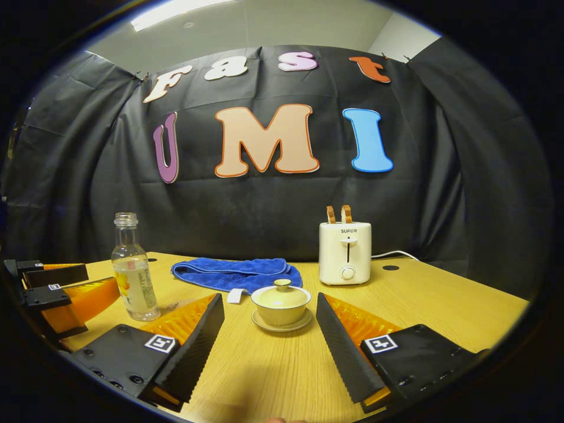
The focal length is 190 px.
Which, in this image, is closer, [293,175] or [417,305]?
[417,305]

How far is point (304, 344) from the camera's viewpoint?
20.1 centimetres

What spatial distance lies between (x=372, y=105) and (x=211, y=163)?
75.9cm

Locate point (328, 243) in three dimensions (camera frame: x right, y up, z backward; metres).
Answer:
(0.117, -0.090, -0.450)

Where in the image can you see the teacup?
(282,303)

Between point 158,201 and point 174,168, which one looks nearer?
point 174,168

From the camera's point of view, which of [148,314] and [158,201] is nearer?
[148,314]

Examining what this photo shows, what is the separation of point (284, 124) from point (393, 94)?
609 mm

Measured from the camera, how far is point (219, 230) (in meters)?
0.71

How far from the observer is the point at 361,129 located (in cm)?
64.7

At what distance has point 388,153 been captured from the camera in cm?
63.1

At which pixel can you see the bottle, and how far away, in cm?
(133, 269), 20.2 cm

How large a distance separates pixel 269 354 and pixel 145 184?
863 millimetres

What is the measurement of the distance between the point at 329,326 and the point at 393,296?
0.34 metres

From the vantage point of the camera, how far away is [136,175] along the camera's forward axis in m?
0.68

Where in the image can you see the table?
(426, 305)

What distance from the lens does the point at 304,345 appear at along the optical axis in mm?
198

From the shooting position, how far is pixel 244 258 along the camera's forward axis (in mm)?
731

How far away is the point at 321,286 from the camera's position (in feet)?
1.48

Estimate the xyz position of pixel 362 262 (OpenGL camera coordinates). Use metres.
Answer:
(0.200, -0.141, -0.420)
